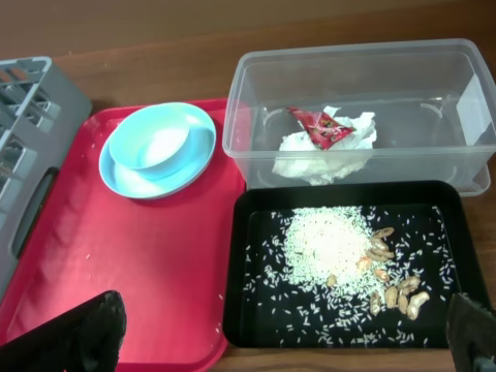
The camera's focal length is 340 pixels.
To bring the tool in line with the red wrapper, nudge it right.
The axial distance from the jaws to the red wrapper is 14 inches.
